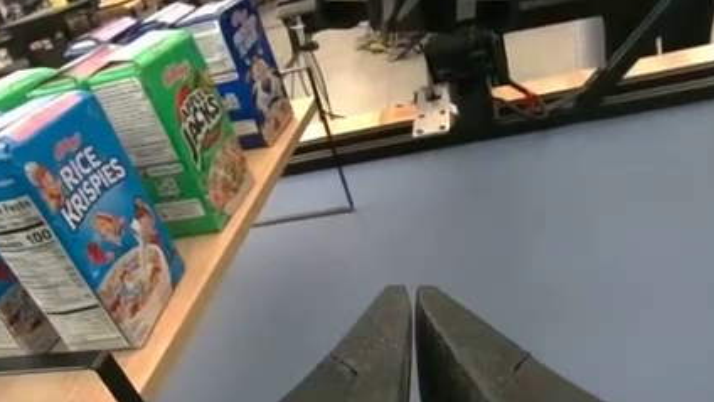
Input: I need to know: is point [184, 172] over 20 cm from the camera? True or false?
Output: True.
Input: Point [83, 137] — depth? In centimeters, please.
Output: 27.9 cm.
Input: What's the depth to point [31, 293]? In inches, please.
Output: 10.7 in.
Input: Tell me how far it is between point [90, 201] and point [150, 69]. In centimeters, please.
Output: 9.9 cm.
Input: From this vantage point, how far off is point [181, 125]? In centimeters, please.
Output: 35.1 cm.
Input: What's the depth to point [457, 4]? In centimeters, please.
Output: 47.2 cm.
